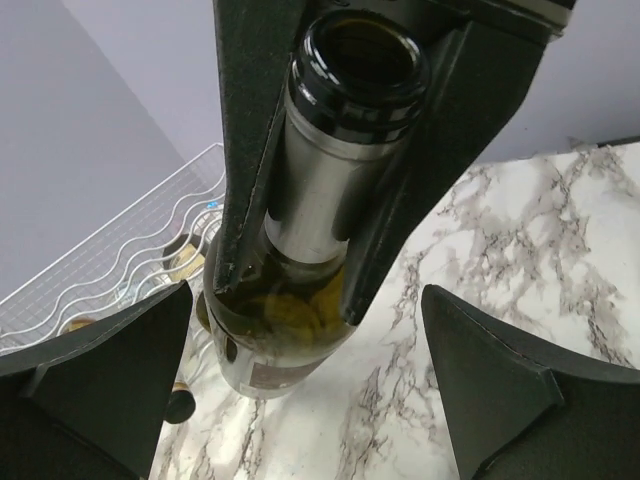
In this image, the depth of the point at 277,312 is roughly 144 millimeters.
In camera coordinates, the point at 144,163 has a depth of 734 millimeters.
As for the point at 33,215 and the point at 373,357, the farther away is the point at 33,215.
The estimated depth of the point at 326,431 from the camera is 327 millimeters.
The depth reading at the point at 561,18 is 92 millimeters.
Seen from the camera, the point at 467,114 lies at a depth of 93 millimeters.
